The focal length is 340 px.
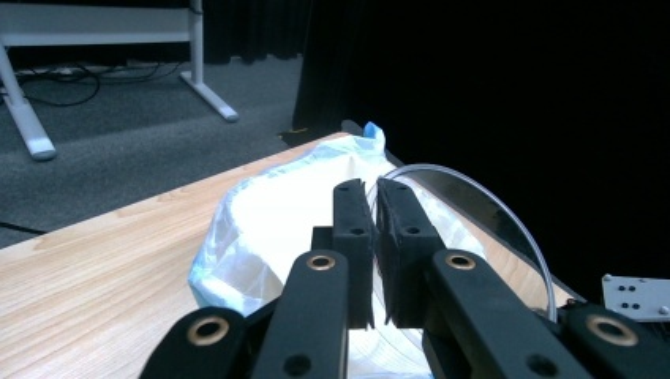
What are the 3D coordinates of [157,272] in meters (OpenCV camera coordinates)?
(-0.179, 0.083, 0.342)

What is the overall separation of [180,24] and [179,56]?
40.9 centimetres

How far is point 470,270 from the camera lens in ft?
0.228

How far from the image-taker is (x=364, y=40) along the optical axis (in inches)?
45.37

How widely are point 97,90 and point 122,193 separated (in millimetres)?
739

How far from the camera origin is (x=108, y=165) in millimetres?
1285

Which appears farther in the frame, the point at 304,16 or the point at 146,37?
the point at 304,16

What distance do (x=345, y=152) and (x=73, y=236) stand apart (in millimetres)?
291

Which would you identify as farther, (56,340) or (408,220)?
(56,340)

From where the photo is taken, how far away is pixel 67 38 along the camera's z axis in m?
1.384

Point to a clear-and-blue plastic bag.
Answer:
(269, 213)

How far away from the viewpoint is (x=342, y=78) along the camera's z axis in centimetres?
128.5

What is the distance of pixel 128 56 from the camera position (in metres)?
1.844

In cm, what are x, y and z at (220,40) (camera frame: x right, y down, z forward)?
(-70.2, -91.5, 208.7)

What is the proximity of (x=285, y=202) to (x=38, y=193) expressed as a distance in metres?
1.260

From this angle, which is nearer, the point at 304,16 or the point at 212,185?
the point at 212,185

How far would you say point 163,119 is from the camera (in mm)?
1581

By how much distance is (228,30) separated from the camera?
2089 millimetres
